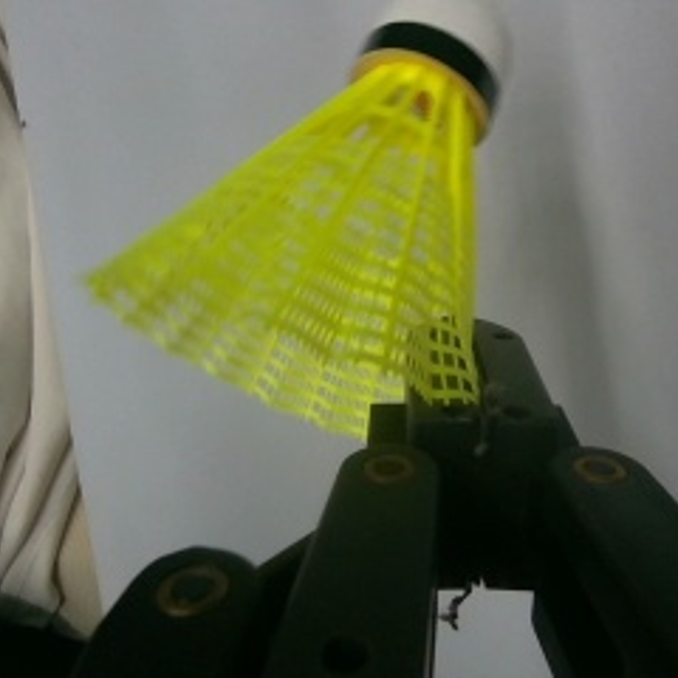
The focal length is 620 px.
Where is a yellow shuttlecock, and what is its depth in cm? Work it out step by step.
Location: (295, 283)
Endpoints: (281, 138), (471, 355)
Apparent span = √((471 − 281)² + (355 − 138)²) = 288 px
True span ≈ 4.1 cm
Distance = focal length × true span / apparent span = 620 × 4.1 / 288 = 8.8 cm
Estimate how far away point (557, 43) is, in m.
0.178
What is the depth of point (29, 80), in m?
0.207
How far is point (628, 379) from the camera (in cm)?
17.6
